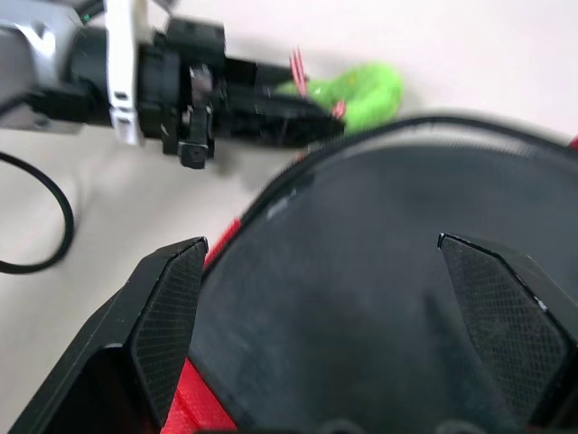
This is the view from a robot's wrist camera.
Question: Quick one: the round black-faced paddle at (379, 299) nearer the lens than point (17, 110)? Write 1 for yes and 0 for no.
Answer: 1

Question: What's the range from the camera to point (228, 99) (cm)? Just the number.
Answer: 18.2

Question: How much further away from here is point (14, 238) than point (112, 14) (cm)? Just the number.
Answer: 6.8

Question: distance from camera to point (134, 42) (cm)? Just the number.
Answer: 16.2

Question: What's the 3D distance point (228, 99) to the round black-faced paddle at (379, 299) (cm)? Just the number.
Answer: 12.1

